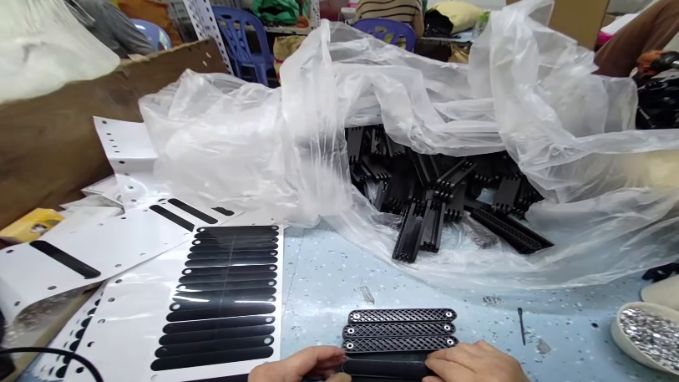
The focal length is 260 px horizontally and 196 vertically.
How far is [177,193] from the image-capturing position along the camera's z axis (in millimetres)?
468

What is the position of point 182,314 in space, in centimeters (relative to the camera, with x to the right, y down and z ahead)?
(-20.6, 21.4, 32.1)

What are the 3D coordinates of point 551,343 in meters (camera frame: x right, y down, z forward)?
(0.277, 0.260, 0.279)

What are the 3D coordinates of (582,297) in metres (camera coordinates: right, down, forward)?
(0.371, 0.212, 0.342)

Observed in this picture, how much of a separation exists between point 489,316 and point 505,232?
0.632 ft

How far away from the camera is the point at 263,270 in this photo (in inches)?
15.47

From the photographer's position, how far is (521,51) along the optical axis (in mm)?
276

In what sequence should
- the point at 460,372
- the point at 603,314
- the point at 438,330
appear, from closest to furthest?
the point at 460,372, the point at 438,330, the point at 603,314

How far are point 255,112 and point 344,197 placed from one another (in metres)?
0.215

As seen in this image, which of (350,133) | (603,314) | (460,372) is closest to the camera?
(460,372)

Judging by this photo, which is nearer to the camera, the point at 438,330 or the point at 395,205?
the point at 438,330

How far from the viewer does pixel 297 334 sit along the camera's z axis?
0.985 ft

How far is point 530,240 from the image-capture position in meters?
0.408

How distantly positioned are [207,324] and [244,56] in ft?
8.543

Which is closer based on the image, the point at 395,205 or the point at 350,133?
the point at 395,205

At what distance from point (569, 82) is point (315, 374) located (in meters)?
0.524

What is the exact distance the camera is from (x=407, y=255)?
401 mm

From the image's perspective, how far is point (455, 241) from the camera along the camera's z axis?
440 mm

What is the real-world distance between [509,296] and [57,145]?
2.672 feet

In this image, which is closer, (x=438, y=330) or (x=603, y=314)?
(x=438, y=330)

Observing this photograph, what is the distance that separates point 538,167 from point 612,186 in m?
0.155

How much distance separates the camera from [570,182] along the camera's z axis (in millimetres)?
386

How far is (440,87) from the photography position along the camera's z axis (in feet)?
1.773
